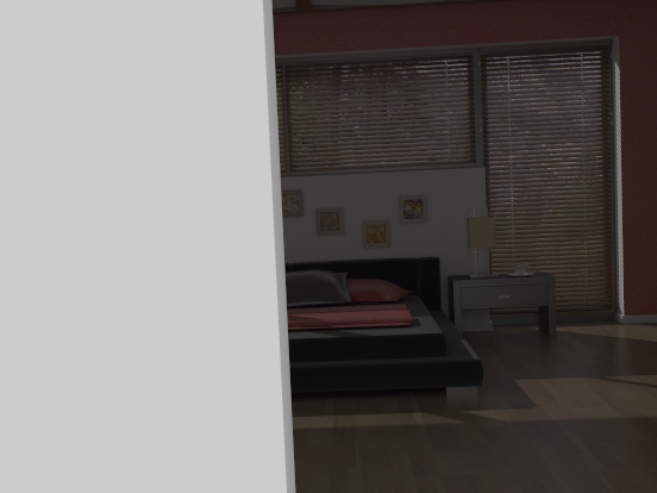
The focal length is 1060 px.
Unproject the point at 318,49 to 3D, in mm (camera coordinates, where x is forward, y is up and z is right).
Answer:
(7863, 1449, -78)

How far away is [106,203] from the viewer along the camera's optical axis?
5.02ft

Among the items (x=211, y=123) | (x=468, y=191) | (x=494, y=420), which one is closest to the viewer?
(x=211, y=123)

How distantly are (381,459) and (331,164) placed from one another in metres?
4.21

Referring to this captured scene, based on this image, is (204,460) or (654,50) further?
(654,50)

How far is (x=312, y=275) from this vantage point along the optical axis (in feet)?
23.5

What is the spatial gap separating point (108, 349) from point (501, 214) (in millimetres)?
6750

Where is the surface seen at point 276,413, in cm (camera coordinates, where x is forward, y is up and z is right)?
(154, -25, -8)

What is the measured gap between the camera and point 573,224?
8.08 metres

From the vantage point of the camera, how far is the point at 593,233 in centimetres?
807

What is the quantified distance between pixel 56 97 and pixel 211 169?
9.7 inches

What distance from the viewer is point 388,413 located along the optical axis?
16.6 feet

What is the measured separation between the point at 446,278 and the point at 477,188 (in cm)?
69

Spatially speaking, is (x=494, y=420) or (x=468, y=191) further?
(x=468, y=191)

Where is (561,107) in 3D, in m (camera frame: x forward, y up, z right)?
(8.04, 1.03, 1.74)

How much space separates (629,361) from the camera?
6264 millimetres

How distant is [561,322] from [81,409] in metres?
6.94

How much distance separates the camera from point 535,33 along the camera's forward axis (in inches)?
308

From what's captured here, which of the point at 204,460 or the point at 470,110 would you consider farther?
the point at 470,110

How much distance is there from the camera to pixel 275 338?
154cm

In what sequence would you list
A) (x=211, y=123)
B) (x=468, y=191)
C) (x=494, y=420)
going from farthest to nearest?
(x=468, y=191)
(x=494, y=420)
(x=211, y=123)

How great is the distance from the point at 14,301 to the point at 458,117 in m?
6.81

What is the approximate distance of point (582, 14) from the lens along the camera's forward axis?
7810mm
